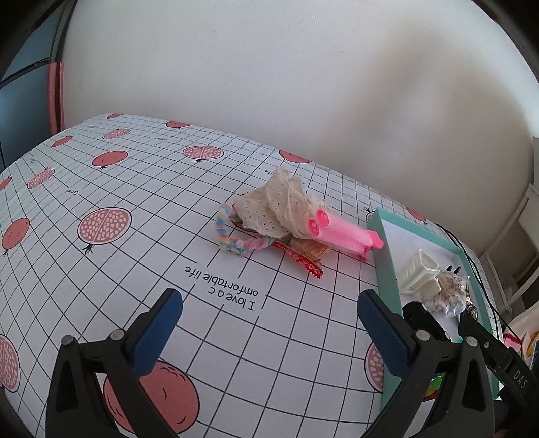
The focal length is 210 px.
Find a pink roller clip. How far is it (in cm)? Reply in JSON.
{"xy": [328, 228], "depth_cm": 16.2}
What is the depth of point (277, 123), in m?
0.426
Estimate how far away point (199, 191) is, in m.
0.248
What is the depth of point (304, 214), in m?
0.168
